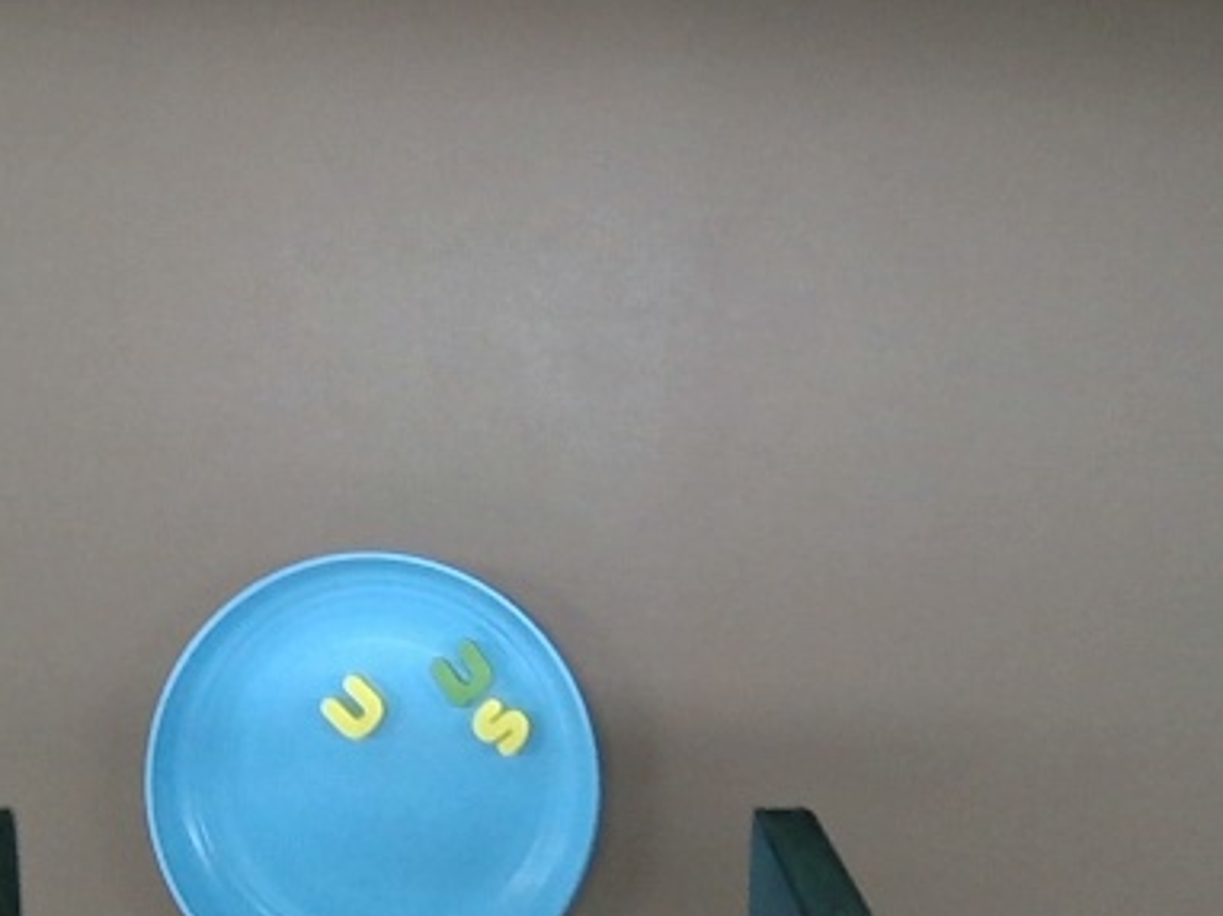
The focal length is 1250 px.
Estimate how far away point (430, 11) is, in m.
0.594
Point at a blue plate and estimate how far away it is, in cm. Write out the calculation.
Location: (376, 875)
Edge pixels: (148, 786), (597, 786)
Apparent span = 597 - 148 = 449 px
True span ≈ 19.7 cm
Distance from the camera = focal length · true span / apparent span = 1250 · 19.7 / 449 = 54.8 cm
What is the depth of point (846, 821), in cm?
54.5
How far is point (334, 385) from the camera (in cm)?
57.9
